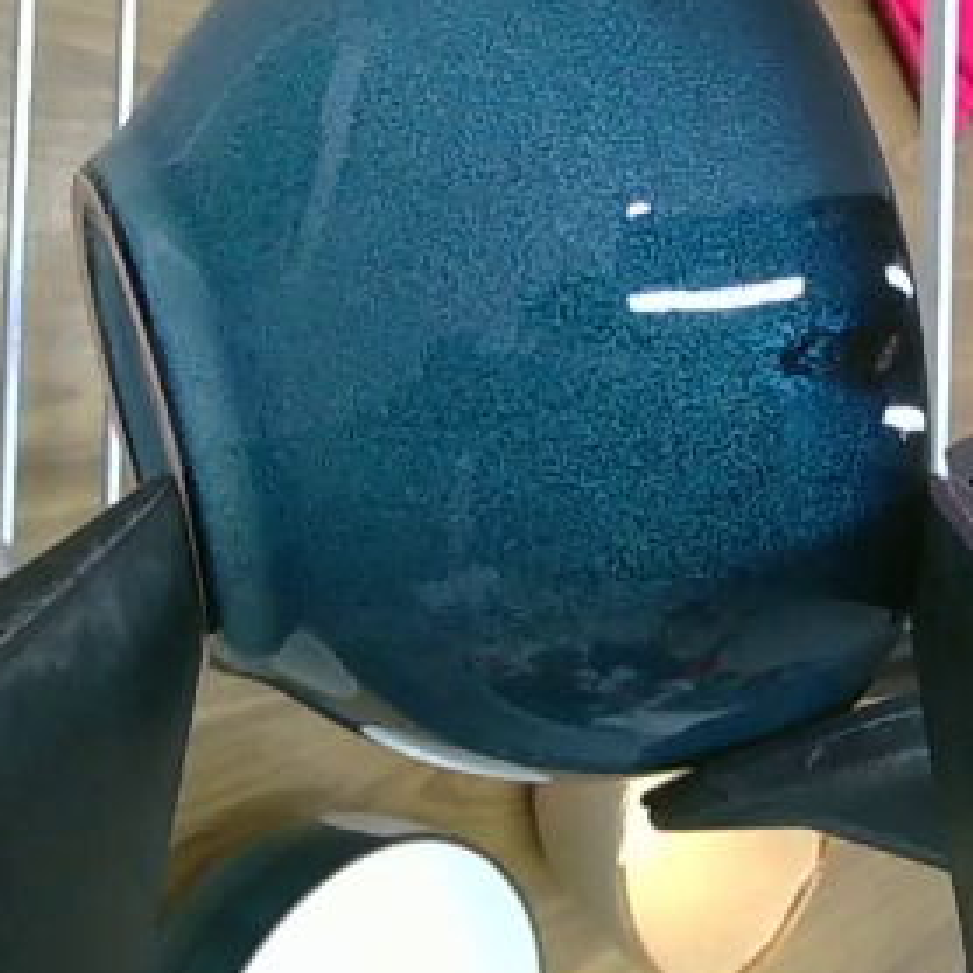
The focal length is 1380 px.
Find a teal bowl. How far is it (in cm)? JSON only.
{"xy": [512, 362], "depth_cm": 12.7}
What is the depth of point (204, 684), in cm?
36.3
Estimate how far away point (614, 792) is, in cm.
41.3
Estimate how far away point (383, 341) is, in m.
0.127
